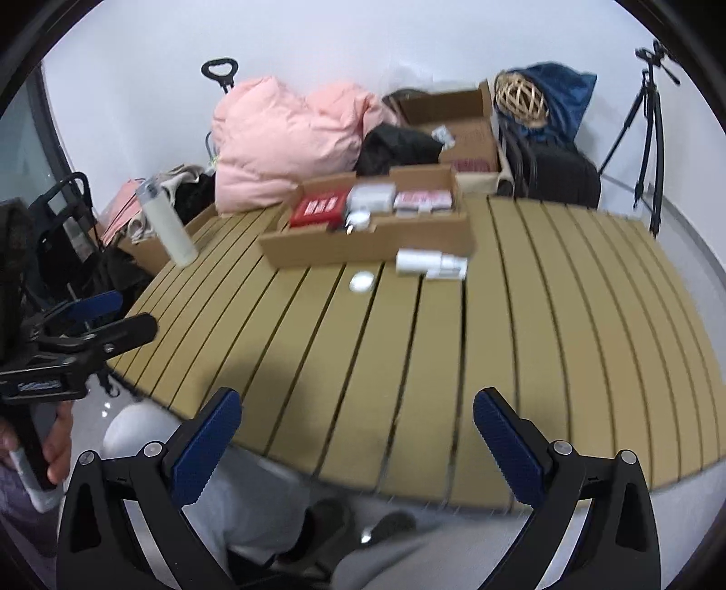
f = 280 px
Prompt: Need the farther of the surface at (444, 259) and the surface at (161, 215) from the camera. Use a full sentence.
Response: Of the surface at (444, 259) and the surface at (161, 215), the one farther from the camera is the surface at (161, 215).

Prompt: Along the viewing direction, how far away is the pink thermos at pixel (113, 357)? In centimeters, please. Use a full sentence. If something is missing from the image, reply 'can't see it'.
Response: can't see it

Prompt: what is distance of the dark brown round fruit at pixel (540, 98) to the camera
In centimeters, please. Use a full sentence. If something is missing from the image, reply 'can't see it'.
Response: can't see it

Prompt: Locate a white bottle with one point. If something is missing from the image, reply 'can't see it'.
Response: (429, 263)

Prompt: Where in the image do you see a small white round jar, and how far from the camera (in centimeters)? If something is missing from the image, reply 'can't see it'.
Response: (361, 282), 36.9cm

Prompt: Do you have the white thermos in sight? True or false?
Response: True.

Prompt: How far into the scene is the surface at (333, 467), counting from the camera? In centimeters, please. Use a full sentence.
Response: The camera's distance to the surface at (333, 467) comes out to 22.0cm.

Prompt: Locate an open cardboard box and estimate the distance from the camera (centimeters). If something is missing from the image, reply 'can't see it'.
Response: (368, 243), 37.1cm

